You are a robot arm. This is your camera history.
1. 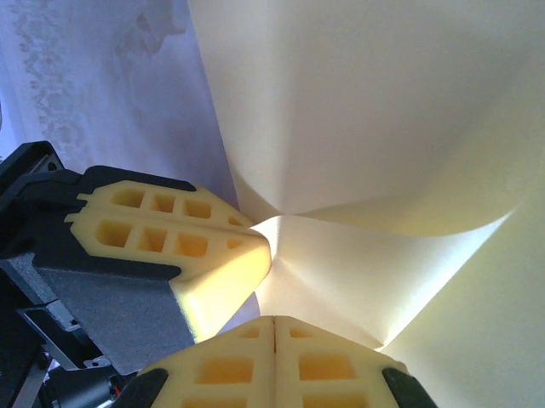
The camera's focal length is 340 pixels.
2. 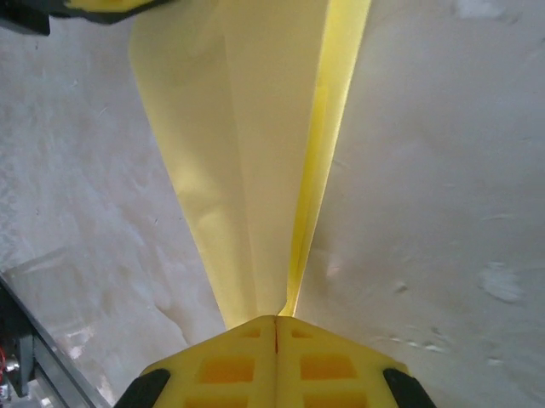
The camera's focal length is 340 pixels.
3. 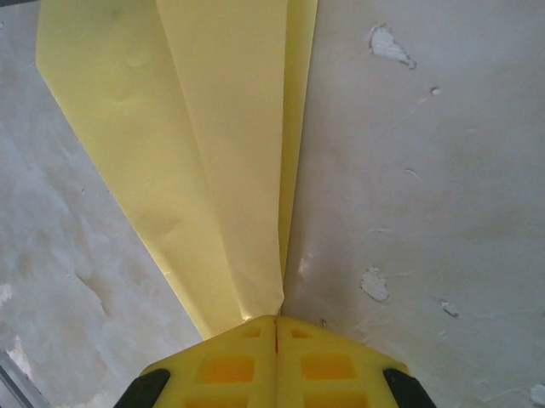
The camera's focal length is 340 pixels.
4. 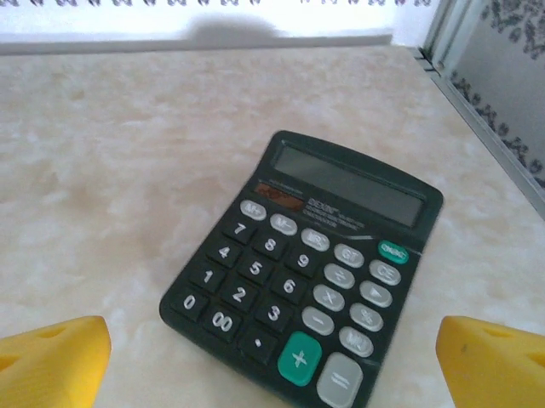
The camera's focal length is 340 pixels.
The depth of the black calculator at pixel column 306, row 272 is 19.1 cm.
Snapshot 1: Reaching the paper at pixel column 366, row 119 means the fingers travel 2.3 cm to the right, 5.6 cm up and 1.7 cm forward.
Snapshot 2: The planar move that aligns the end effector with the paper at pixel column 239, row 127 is 1.1 cm to the left and 4.9 cm up.
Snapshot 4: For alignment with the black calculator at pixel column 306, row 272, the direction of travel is right.
